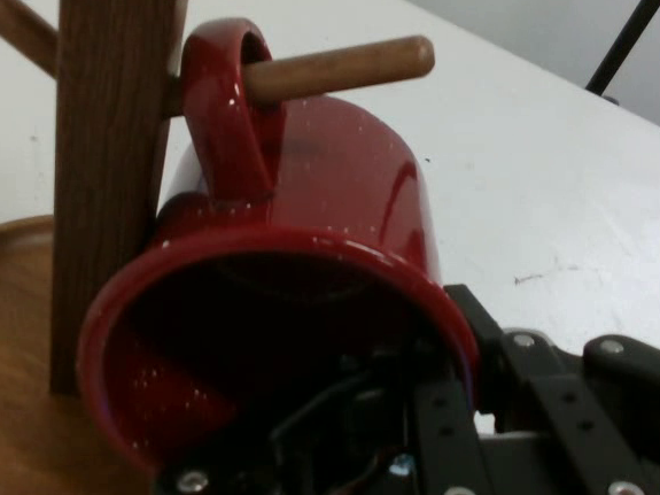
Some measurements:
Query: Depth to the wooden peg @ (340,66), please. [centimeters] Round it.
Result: 15cm
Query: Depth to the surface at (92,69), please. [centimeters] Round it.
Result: 15cm
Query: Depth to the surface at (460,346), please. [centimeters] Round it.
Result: 15cm
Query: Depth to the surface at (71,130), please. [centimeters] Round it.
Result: 16cm
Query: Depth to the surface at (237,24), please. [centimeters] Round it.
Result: 16cm
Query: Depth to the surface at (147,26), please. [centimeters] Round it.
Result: 14cm
